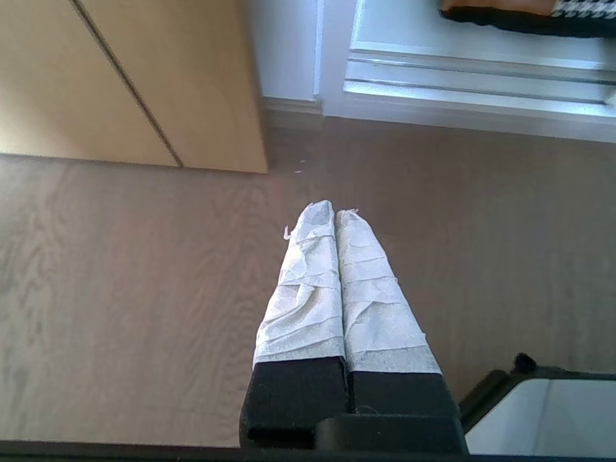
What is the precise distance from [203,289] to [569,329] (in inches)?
25.49

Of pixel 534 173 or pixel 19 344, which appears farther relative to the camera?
pixel 534 173

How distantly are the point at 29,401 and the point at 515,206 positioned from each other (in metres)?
0.931

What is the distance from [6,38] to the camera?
1.497ft

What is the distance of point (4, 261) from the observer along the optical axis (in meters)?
0.736

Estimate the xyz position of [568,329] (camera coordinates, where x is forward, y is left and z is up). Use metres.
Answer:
(0.743, -0.455, -0.173)

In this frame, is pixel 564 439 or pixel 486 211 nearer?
pixel 564 439

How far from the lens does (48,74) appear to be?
1.697 ft

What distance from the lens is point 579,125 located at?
2.663 feet

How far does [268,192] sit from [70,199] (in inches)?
14.74

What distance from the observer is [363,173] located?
814 mm

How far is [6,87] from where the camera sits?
0.552m

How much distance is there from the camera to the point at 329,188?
2.630 feet

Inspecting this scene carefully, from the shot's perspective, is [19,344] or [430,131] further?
[430,131]

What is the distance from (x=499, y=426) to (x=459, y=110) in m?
0.566

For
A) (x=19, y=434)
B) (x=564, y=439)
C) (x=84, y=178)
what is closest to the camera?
(x=564, y=439)

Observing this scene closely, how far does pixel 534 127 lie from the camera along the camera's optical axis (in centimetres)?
82.5

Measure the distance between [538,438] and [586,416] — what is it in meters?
0.057

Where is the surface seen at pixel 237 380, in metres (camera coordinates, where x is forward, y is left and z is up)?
(0.696, 0.119, -0.252)

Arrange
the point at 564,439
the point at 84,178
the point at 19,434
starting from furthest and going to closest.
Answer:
the point at 84,178, the point at 19,434, the point at 564,439

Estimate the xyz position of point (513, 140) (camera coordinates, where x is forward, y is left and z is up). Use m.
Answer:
(0.845, -0.405, 0.179)

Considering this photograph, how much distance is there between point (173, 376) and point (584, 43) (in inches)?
37.40

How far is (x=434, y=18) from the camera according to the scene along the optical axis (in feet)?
2.594
